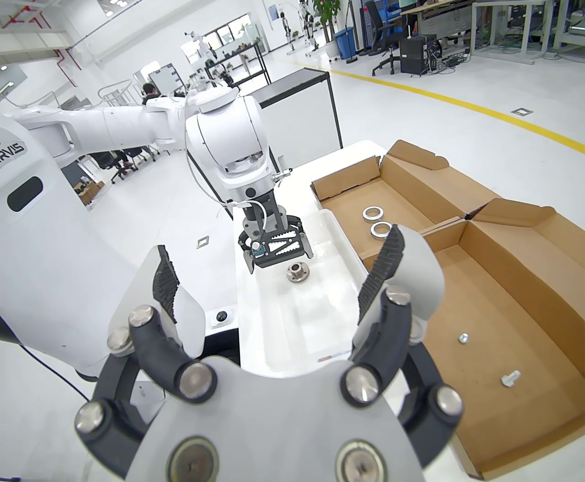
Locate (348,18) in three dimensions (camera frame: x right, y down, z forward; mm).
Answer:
(1438, -4514, 4299)

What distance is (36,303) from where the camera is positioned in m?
0.305

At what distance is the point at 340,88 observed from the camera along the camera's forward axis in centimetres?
357.1

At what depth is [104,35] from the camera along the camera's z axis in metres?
4.594

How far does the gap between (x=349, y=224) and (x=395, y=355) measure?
0.537 m

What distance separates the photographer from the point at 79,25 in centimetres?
444.9

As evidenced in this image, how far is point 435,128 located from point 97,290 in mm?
2555

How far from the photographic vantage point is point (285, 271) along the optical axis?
21.60 inches

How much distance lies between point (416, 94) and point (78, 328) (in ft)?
11.307

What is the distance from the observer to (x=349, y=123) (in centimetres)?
259.2

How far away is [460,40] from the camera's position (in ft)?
9.844

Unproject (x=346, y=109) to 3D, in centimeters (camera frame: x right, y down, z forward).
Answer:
(88.4, -167.7, 290.7)

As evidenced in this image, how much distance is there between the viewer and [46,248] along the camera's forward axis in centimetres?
31.4

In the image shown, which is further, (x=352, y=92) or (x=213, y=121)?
(x=352, y=92)

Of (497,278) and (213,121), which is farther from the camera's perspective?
(497,278)

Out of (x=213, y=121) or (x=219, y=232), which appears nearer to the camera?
(x=213, y=121)

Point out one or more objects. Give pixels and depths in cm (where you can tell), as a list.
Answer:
- hub (297,273): 50.5 cm
- bolt (511,378)
- nut (463,339): 32.0 cm

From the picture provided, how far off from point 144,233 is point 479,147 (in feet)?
10.790
